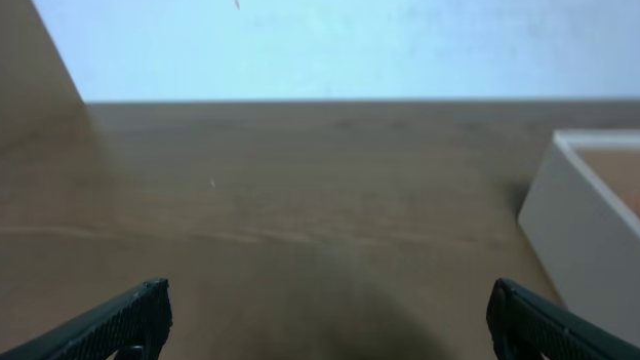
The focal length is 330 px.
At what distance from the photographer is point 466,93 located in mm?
569

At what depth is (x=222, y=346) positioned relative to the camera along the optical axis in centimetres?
25.3

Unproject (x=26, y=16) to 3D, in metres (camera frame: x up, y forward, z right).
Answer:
(0.262, 0.537, -0.472)

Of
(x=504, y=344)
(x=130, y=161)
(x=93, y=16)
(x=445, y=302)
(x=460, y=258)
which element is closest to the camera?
(x=504, y=344)

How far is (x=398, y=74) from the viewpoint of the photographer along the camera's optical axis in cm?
55.9

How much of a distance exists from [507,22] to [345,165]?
0.341m

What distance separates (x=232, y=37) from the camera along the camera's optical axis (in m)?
0.547

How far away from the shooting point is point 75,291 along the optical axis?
0.981ft

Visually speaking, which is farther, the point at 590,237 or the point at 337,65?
the point at 337,65

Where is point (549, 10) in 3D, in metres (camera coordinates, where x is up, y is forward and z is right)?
(0.252, 0.484, 0.341)

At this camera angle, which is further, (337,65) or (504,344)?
(337,65)

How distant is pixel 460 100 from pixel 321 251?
0.410 metres

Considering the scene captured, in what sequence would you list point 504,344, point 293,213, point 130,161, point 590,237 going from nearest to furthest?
point 504,344, point 590,237, point 293,213, point 130,161

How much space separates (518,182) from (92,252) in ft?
1.557

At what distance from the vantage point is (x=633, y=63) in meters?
0.521

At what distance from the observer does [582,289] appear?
23.8cm

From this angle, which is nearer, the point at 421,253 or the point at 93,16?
the point at 421,253

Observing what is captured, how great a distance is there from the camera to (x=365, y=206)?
37.0 centimetres

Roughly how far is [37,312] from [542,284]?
431 mm

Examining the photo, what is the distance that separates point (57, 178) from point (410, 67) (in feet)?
1.791

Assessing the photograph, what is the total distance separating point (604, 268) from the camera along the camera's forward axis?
0.706 feet

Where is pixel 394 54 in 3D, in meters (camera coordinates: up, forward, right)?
(0.204, 0.540, 0.122)

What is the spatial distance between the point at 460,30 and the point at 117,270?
1.813 ft
